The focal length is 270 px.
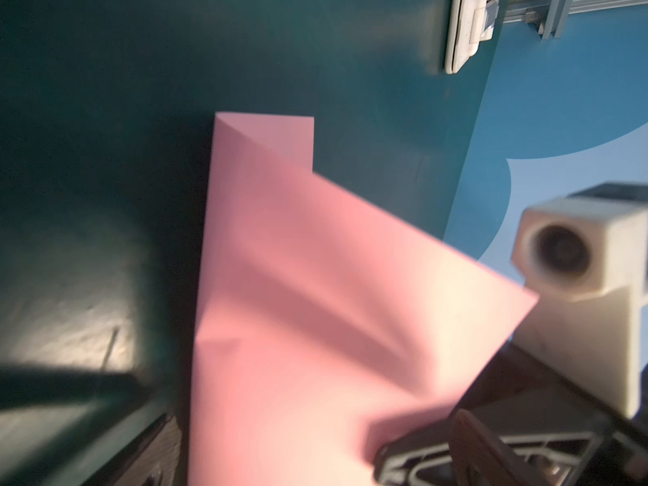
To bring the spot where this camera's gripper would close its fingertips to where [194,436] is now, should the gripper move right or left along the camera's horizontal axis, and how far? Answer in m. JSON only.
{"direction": "left", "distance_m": 0.050}

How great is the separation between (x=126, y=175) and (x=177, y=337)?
57 millimetres

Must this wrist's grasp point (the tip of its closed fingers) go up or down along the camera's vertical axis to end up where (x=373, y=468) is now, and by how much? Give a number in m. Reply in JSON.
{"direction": "down", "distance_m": 0.024}

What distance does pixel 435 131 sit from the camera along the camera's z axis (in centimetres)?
34.2

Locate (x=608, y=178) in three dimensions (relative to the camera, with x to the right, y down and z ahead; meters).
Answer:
(0.501, -0.104, 0.511)

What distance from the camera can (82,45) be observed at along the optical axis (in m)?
0.065

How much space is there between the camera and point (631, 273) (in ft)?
0.309

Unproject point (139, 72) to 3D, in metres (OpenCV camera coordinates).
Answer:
(-0.050, -0.043, 0.076)

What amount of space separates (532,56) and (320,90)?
60.9 centimetres

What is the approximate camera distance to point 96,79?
6.8 cm

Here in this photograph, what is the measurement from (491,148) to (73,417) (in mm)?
688

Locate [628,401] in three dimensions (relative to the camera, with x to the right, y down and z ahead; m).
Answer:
(0.120, 0.058, 0.107)

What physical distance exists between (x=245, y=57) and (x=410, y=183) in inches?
9.34

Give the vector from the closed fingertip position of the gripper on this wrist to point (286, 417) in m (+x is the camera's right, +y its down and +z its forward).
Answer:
(-0.010, 0.004, 0.009)

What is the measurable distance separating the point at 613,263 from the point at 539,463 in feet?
0.233

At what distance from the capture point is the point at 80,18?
0.064 m

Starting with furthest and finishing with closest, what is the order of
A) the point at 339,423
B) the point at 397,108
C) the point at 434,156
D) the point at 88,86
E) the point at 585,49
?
1. the point at 585,49
2. the point at 434,156
3. the point at 397,108
4. the point at 339,423
5. the point at 88,86

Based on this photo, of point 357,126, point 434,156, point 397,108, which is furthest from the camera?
point 434,156

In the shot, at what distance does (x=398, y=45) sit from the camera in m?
0.204

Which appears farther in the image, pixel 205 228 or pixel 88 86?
pixel 205 228

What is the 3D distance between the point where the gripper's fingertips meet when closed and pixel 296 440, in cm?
1.8

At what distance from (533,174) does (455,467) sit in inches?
24.58

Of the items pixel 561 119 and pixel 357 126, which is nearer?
pixel 357 126

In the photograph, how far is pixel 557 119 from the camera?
535 mm

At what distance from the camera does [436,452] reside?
0.310 feet

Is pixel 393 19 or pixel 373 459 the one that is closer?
pixel 373 459

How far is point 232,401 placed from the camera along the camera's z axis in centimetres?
10.0
